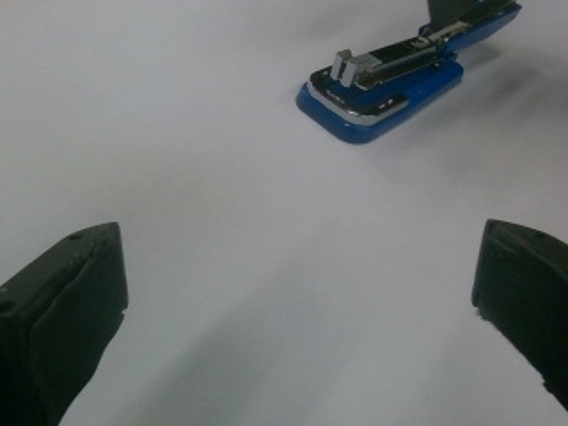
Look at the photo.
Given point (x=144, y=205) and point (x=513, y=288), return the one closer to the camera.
Point (x=513, y=288) is closest.
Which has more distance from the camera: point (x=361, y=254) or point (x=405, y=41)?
Point (x=405, y=41), it's more distant.
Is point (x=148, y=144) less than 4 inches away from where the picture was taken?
No
